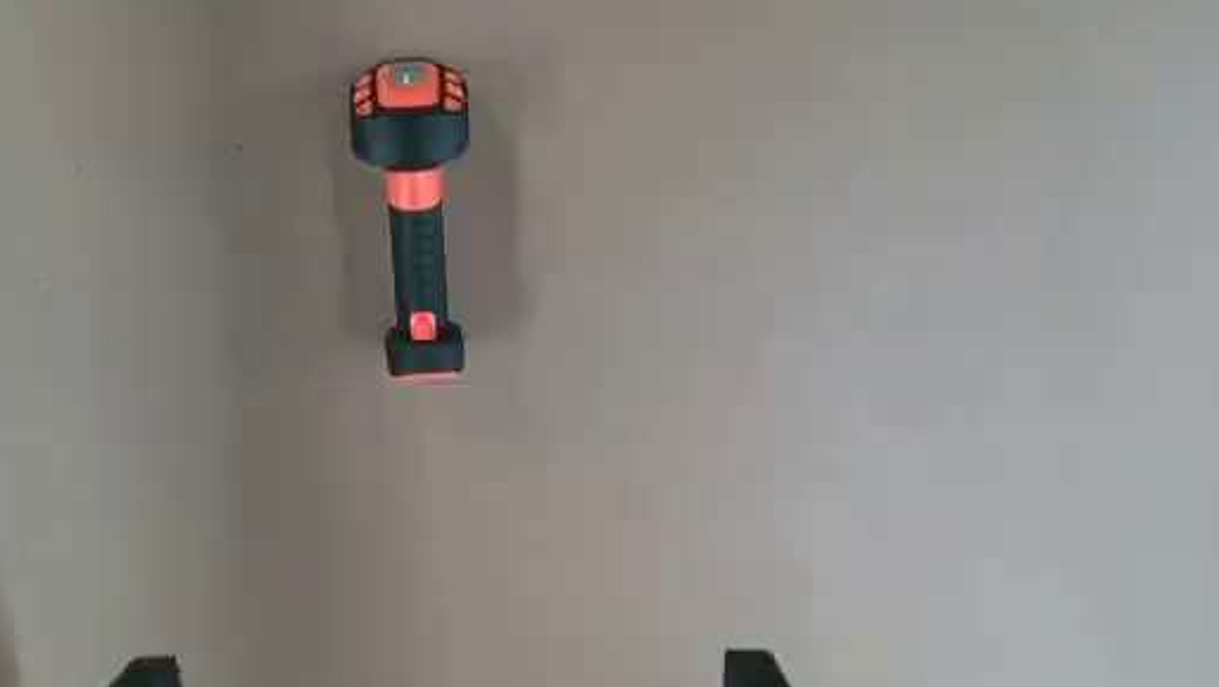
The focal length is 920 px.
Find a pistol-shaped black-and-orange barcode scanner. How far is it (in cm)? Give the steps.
Position in the image: (409, 134)
Endpoints: (408, 60), (408, 376)
Span in the image = 376 - 60 = 316 px
Physical span ≈ 18.8 cm
Distance = focal length · physical span / span in the image = 920 · 18.8 / 316 = 54.7 cm
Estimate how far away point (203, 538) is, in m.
0.62
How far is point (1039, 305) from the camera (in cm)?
64.7
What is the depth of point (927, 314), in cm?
64.0
